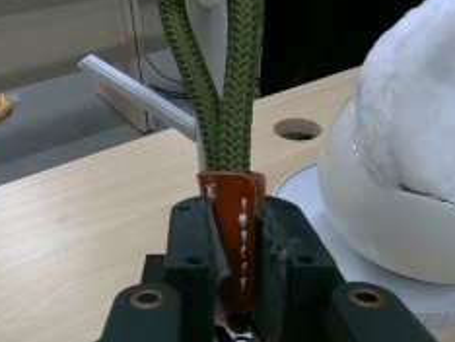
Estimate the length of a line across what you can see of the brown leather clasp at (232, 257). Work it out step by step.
Real span ≈ 3.3 cm
Edge pixels: (232, 173), (232, 313)
Apparent span = 313 - 173 = 140 px
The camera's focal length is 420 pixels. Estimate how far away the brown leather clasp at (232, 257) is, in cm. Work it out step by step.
Depth = focal length · real span / apparent span = 420 · 3.3 / 140 = 9.9 cm
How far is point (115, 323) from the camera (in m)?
0.06
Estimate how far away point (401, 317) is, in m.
0.07
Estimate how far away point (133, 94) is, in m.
0.16
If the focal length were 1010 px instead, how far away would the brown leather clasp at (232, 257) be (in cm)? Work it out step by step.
Depth = focal length · real span / apparent span = 1010 · 3.3 / 140 = 23.8 cm
